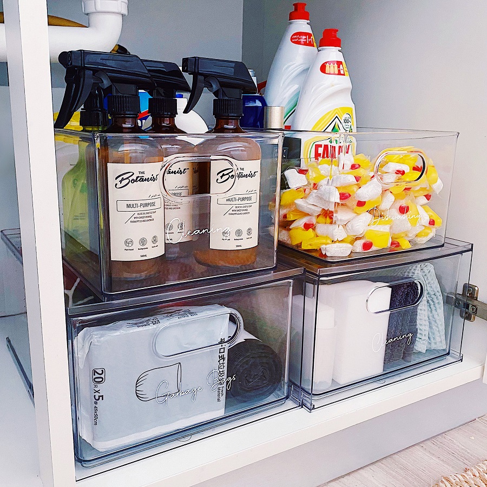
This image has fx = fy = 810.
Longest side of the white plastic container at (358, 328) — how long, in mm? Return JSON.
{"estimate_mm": 120}
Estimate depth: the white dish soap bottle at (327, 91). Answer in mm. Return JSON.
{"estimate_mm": 1103}
